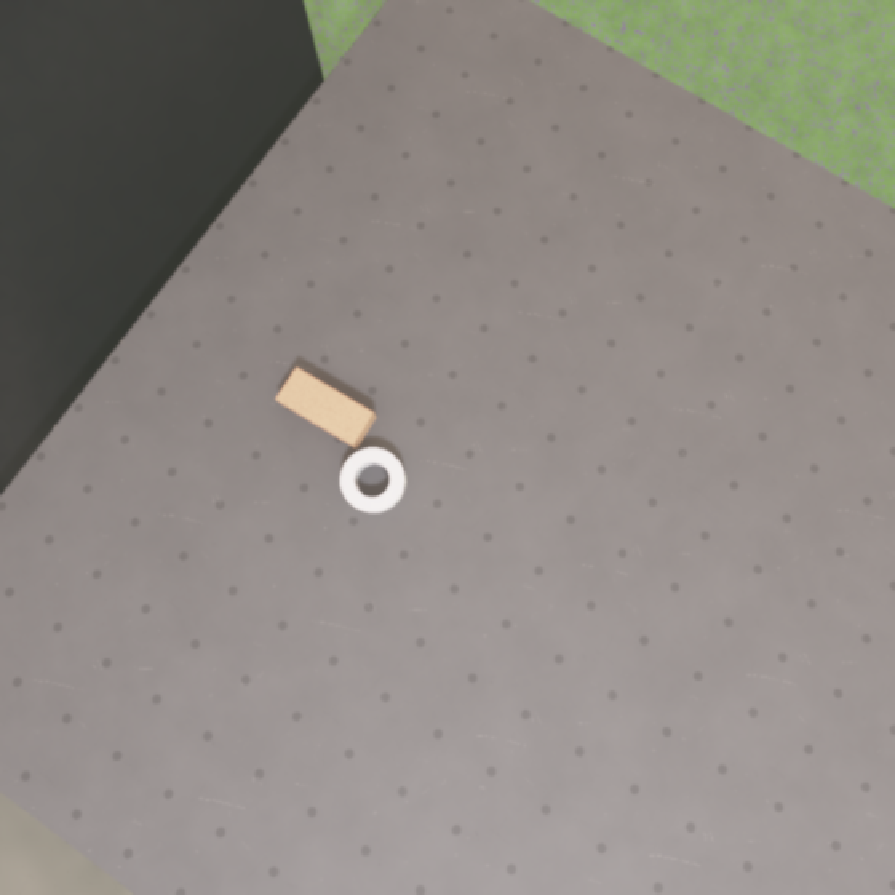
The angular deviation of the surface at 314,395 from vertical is 90 deg.
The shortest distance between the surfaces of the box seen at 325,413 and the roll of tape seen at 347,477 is 0.7 centimeters.
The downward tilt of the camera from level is 81 deg.
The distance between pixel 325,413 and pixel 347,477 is 6.1 centimeters.
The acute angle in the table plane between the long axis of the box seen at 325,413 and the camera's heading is 62 deg.
